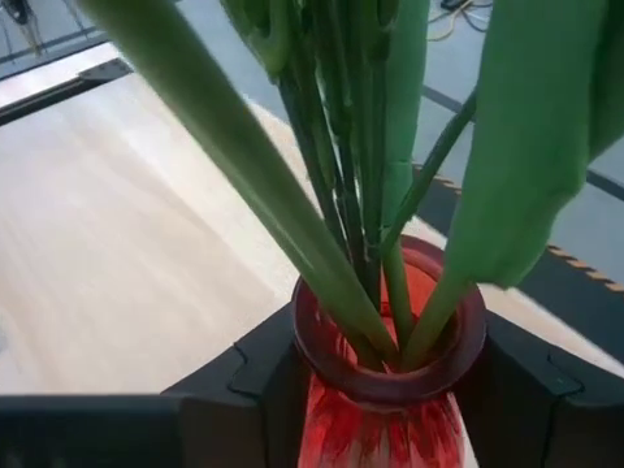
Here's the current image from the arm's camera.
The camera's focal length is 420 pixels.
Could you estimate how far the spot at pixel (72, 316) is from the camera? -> 20.9 centimetres
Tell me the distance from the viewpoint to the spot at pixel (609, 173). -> 161.4 centimetres
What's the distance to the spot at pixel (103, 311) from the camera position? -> 21.0 centimetres
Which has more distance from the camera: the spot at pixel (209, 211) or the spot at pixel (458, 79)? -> The spot at pixel (458, 79)
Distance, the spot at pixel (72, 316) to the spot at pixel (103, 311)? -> 1.5 centimetres
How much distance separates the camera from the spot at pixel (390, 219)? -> 7.9 centimetres
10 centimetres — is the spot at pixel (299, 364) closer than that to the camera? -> Yep
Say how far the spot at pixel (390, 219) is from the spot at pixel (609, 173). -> 195.1 centimetres
